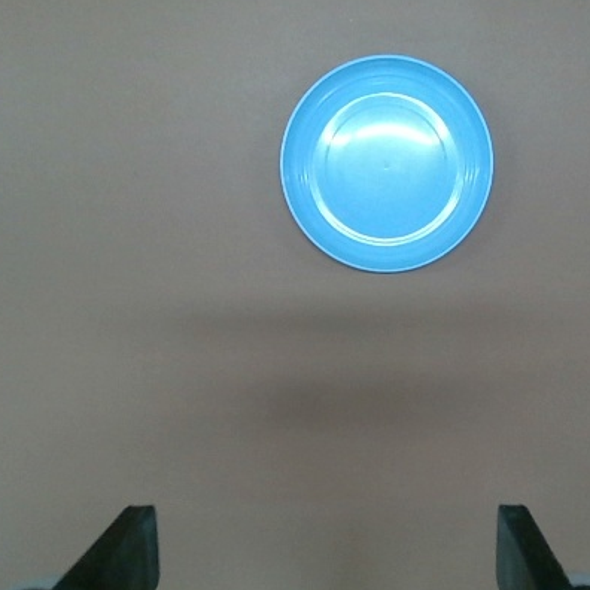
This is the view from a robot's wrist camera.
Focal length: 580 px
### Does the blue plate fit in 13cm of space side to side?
No

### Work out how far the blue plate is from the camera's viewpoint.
Approximately 55.1cm

